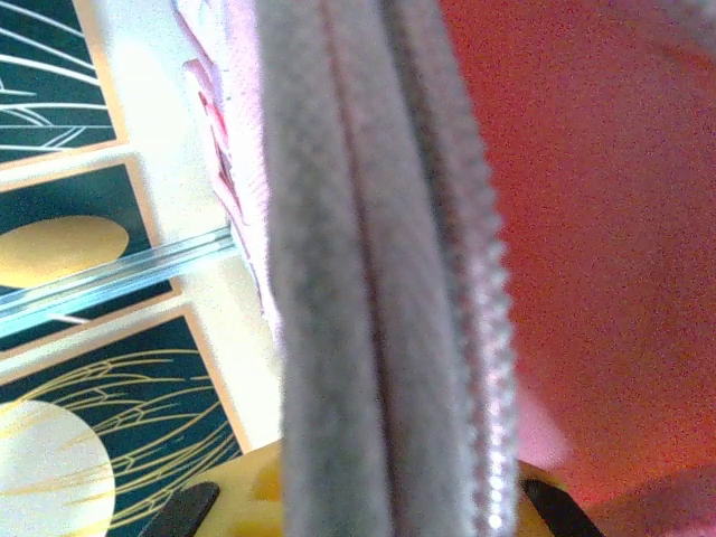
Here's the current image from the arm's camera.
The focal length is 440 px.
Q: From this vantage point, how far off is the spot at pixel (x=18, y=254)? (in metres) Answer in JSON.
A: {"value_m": 0.560}
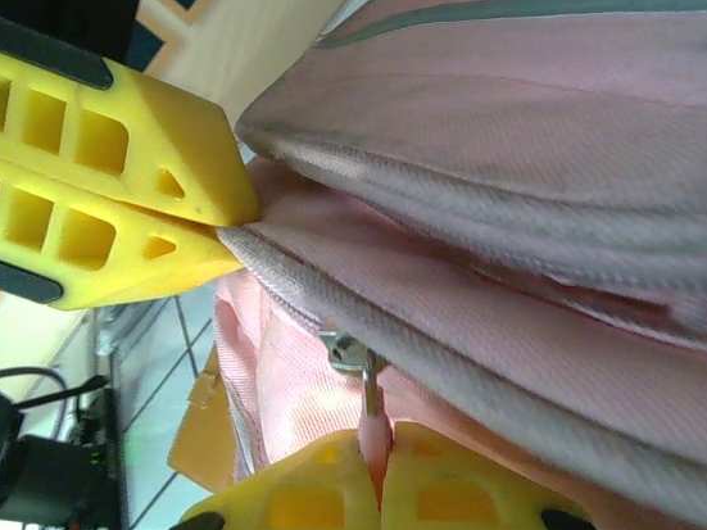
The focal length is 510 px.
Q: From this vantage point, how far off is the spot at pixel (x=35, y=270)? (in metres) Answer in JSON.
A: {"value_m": 0.106}
